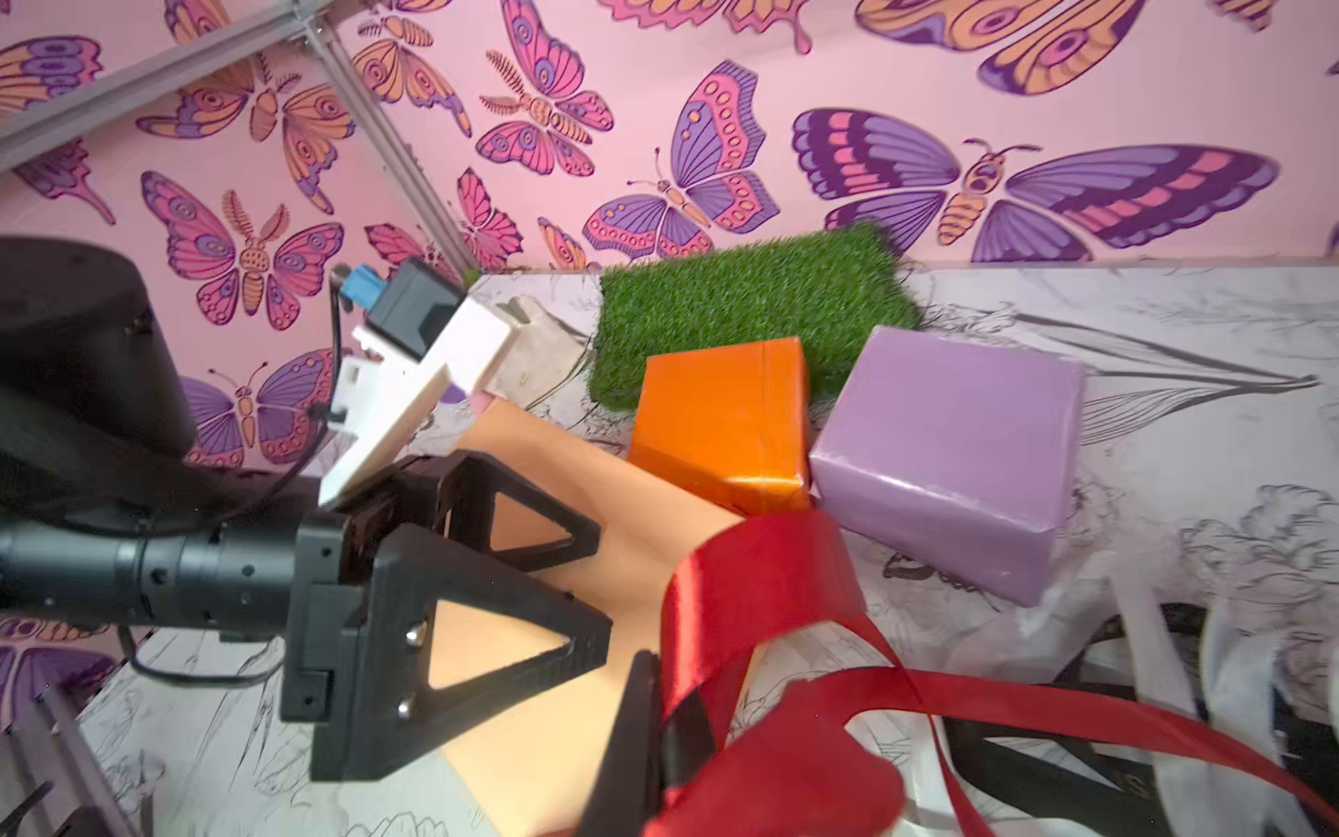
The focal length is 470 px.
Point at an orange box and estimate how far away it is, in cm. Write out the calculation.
Position in the image: (722, 420)
Edges: (634, 429), (806, 425)
Span in pixels = sqrt((806 - 634)**2 + (429 - 425)**2) = 172 px
True span ~ 13.3 cm
Depth = focal length * true span / span in pixels = 470 * 13.3 / 172 = 36.3 cm
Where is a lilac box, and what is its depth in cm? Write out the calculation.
Position in the image: (941, 457)
Edges: (915, 559), (981, 346)
Span in pixels = sqrt((981 - 915)**2 + (559 - 346)**2) = 223 px
True span ~ 14.4 cm
Depth = focal length * true span / span in pixels = 470 * 14.4 / 223 = 30.3 cm
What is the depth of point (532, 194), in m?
0.721
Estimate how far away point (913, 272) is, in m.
0.507
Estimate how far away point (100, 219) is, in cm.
51.9
